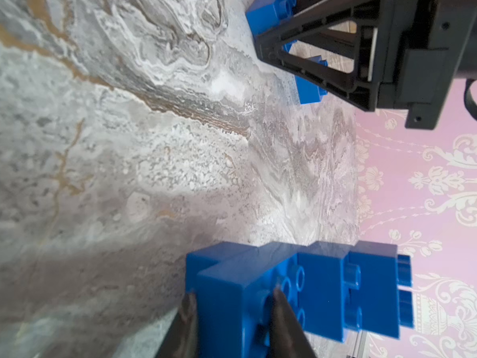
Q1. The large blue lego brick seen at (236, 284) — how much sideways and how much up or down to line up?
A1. Right 0.0 cm, up 1.5 cm.

